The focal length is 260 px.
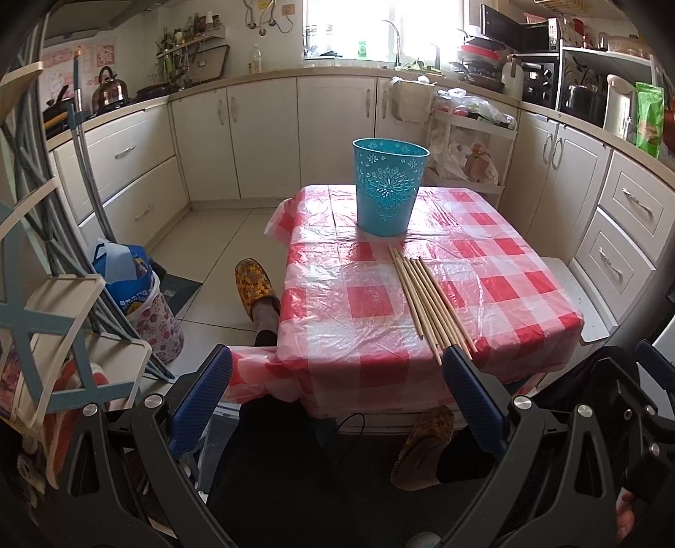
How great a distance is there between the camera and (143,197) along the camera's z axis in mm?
1006

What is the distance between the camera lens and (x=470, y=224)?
20.81 inches

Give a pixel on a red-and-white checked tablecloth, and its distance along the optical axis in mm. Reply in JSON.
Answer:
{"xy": [363, 312], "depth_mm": 332}

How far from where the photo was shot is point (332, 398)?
0.984ft

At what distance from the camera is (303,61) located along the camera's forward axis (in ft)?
4.152

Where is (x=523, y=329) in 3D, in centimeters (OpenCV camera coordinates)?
(27.2, 7.9, 30.0)

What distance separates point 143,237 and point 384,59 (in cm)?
177.4

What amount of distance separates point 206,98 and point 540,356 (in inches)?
63.88

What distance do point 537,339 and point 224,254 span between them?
1.203 m

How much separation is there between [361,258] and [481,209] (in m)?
0.399

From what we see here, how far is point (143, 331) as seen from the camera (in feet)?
1.912

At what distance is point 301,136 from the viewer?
1.167 metres

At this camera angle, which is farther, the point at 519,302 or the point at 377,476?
the point at 377,476

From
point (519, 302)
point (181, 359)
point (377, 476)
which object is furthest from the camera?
point (181, 359)

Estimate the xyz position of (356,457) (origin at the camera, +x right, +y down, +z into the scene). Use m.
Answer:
(0.050, 0.456, 0.530)

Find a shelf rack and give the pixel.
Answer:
(46,304)

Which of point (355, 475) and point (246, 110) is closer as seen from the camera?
point (355, 475)

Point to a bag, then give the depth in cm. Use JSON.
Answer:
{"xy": [126, 278], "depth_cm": 54.4}

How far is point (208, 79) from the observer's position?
120.7 cm

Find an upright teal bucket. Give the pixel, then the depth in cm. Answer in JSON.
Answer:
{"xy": [389, 186], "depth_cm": 40.7}

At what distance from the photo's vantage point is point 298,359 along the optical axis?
0.274m
